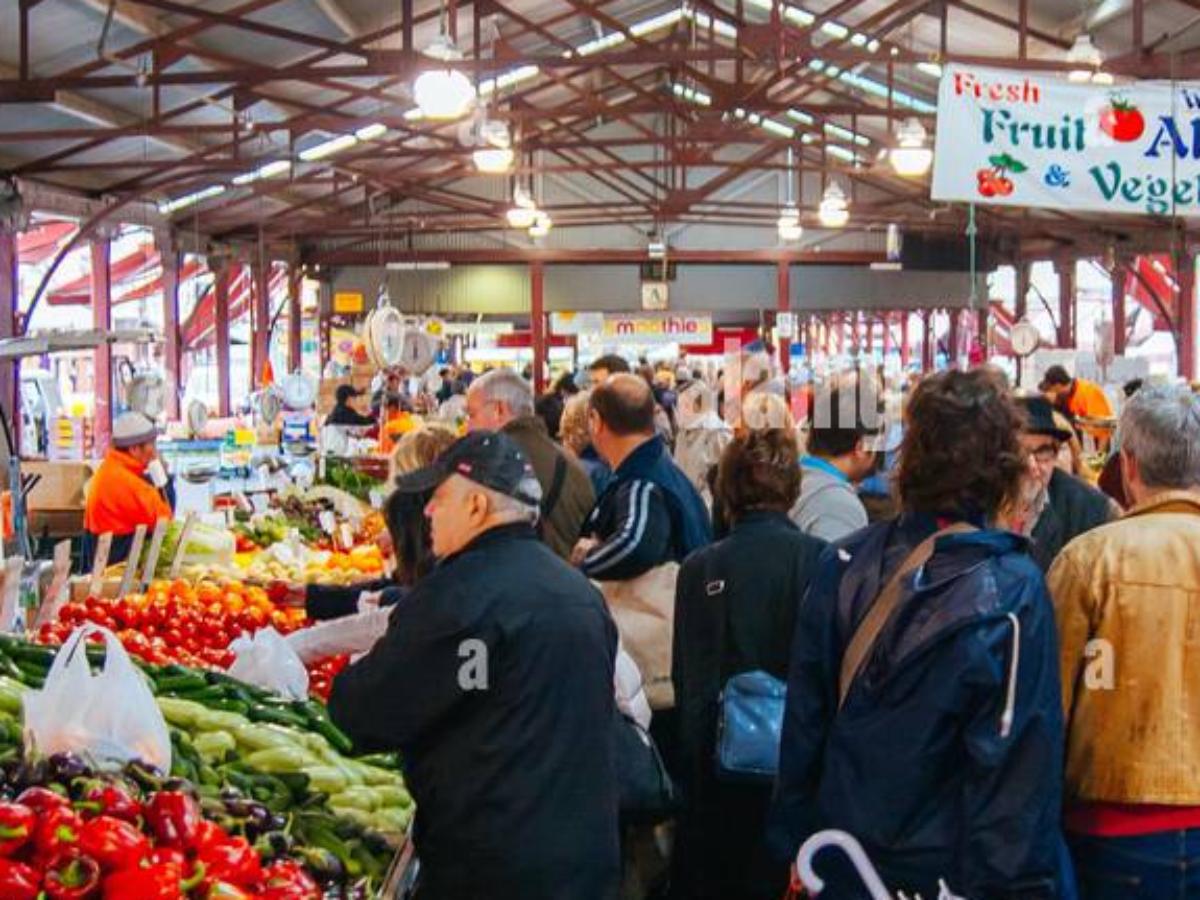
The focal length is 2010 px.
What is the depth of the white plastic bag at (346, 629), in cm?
604.7
